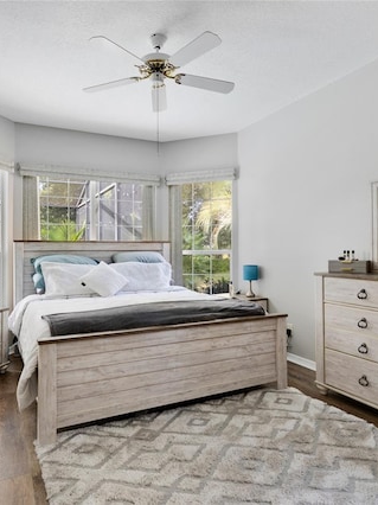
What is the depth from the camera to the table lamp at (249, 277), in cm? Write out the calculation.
Edge pixels: (250, 264), (250, 297)
Actual span across the view ≈ 37.9 cm
Span in pixels = 297 − 264 = 33 px
Focal length ≈ 380 px
Distance from the camera = focal length × actual span / span in pixels = 380 × 37.9 / 33 = 436.4 cm
